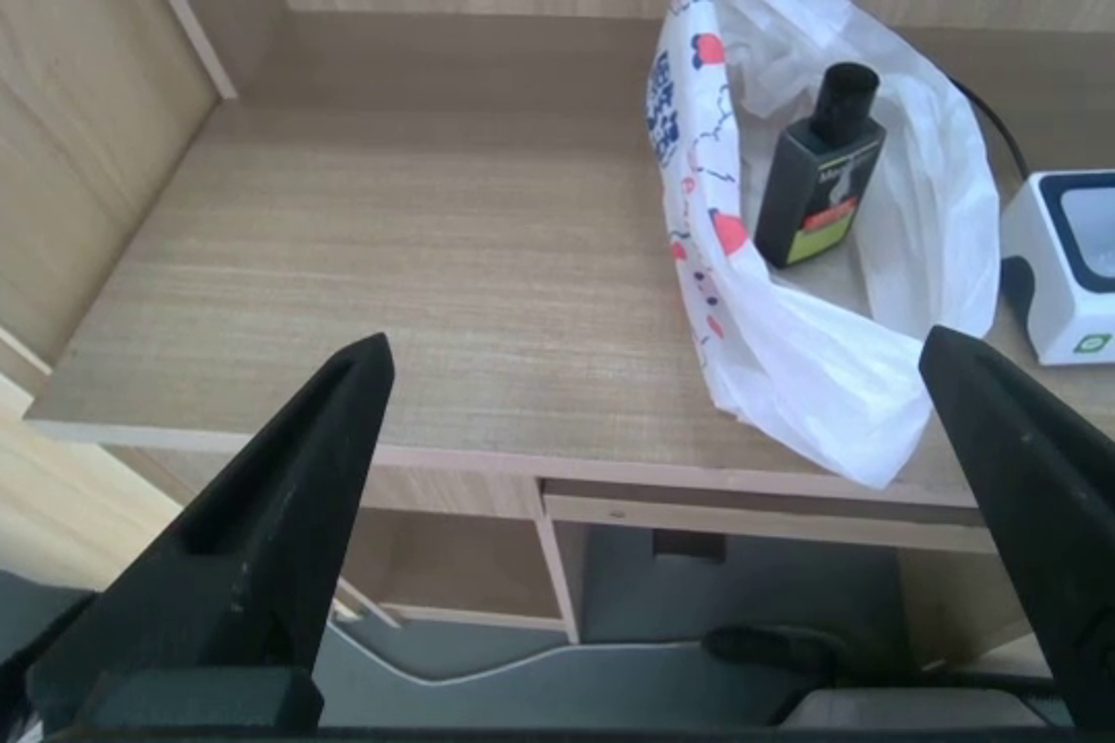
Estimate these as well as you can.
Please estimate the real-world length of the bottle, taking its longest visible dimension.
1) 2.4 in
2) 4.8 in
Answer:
2) 4.8 in
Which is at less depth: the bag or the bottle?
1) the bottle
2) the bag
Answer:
2) the bag
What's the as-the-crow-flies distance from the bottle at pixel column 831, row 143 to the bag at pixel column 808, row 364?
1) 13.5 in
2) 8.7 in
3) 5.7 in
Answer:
3) 5.7 in
